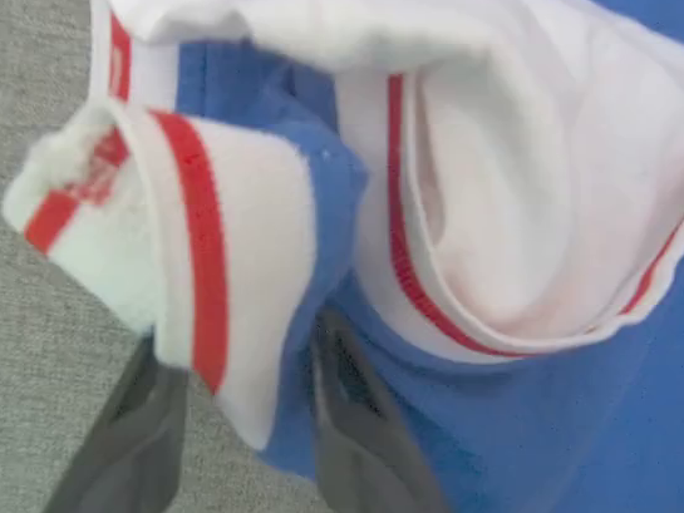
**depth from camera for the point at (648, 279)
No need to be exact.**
In camera coordinates, the point at (648, 279) has a depth of 13 centimetres.

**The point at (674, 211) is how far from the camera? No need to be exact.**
From where the picture was taken, the point at (674, 211) is about 14 centimetres away.

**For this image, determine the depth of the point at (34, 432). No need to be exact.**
From the lens, the point at (34, 432) is about 12 centimetres away.

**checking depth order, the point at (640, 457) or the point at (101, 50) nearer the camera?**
Between the point at (101, 50) and the point at (640, 457), the nearer to the camera turns out to be the point at (101, 50).

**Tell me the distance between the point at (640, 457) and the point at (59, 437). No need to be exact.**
The distance from the point at (640, 457) to the point at (59, 437) is 14 centimetres.

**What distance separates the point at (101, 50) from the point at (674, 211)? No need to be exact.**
The point at (101, 50) and the point at (674, 211) are 13 centimetres apart.

